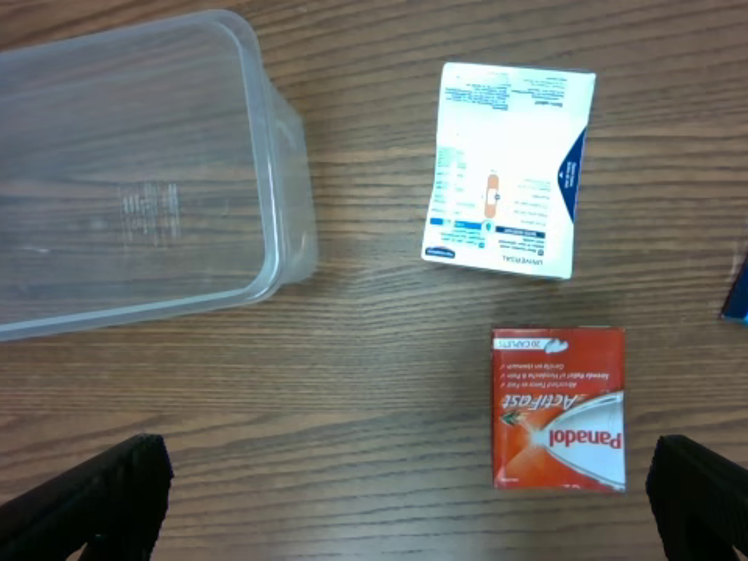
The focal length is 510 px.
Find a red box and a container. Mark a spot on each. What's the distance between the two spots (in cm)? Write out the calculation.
Red box: at (557, 365), depth ≈ 27.2 cm
Container: at (111, 178), depth ≈ 33.8 cm
Gap in the image plane ≈ 30.1 cm
Depth gap = 33.8 − 27.2 = 6.6 cm
Distance = √(gap in the image plane² + depth gap²) = √(30.1² + 6.6²) = 30.8 cm
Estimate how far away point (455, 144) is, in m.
0.27
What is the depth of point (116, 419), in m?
0.34
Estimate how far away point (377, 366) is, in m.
0.32
